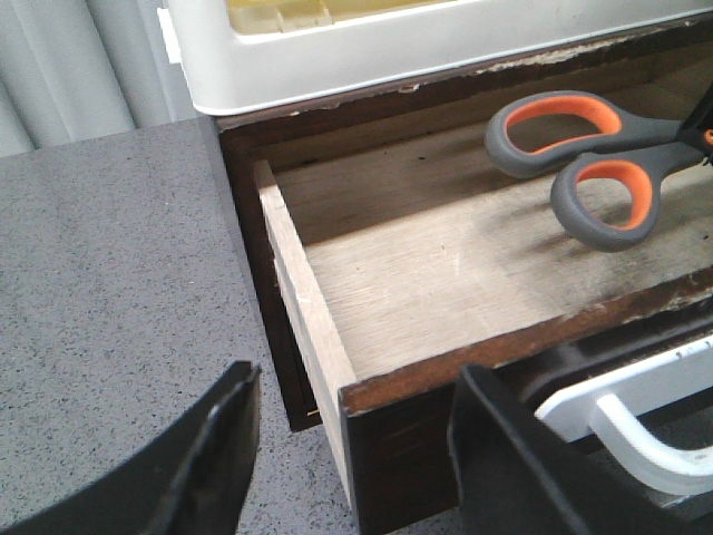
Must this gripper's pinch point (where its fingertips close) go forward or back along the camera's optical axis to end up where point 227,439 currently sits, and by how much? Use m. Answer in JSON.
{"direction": "back", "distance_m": 0.028}

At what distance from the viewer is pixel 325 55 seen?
0.739 ft

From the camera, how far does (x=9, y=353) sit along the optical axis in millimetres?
416

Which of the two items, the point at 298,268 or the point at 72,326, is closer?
the point at 298,268

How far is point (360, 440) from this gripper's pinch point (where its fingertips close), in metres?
0.033

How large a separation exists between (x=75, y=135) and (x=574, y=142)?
24.93 inches

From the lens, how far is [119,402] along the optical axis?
375 mm

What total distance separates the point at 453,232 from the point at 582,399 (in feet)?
0.483

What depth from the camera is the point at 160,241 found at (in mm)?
514

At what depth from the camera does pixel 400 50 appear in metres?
0.236

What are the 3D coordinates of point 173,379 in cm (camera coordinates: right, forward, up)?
(-12.9, 38.7, -9.4)

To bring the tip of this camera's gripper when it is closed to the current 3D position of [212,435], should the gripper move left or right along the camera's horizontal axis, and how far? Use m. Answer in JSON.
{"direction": "left", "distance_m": 0.021}

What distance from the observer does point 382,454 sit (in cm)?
15.2

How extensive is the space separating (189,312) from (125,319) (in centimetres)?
5.1

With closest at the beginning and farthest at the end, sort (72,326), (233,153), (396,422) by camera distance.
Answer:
(396,422)
(233,153)
(72,326)

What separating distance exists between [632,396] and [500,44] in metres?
0.161

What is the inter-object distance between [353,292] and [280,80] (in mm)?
106

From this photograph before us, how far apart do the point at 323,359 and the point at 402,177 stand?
18.7 centimetres

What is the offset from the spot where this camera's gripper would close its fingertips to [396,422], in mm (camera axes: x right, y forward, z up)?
(11, 29, -14)

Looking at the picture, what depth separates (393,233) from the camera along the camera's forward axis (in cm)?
30.0

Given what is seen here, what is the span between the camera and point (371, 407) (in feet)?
0.452

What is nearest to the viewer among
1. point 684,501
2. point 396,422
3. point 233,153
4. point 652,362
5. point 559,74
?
point 396,422

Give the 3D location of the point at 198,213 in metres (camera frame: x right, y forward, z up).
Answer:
(-0.157, 0.546, 0.032)

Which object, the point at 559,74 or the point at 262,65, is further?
the point at 559,74

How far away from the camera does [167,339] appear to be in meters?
0.416

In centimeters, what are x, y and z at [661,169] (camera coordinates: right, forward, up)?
(12.8, 23.4, 3.2)

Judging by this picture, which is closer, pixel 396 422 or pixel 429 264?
pixel 396 422
